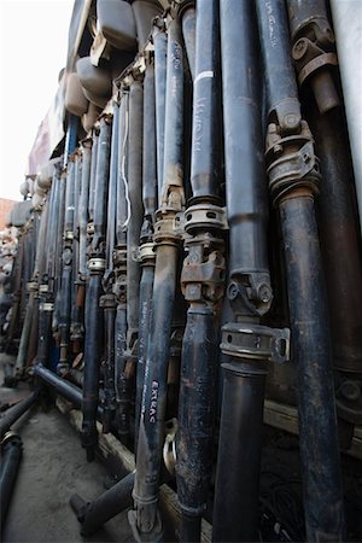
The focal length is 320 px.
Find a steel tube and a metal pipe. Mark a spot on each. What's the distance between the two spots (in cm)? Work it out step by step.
Steel tube: pixel (311, 371), depth ≈ 60.5 cm
Metal pipe: pixel (162, 302), depth ≈ 93.1 cm
Offset across the image ≈ 31.8 cm
Depth offset = 93.1 − 60.5 = 32.6 cm
Straight-line distance = √(offset across the image² + depth offset²) = √(31.8² + 32.6²) = 45.5 cm
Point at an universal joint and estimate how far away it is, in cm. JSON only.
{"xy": [291, 162], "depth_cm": 69.9}
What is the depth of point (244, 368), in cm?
64.8
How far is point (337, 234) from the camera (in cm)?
74.9
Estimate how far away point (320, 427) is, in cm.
58.2
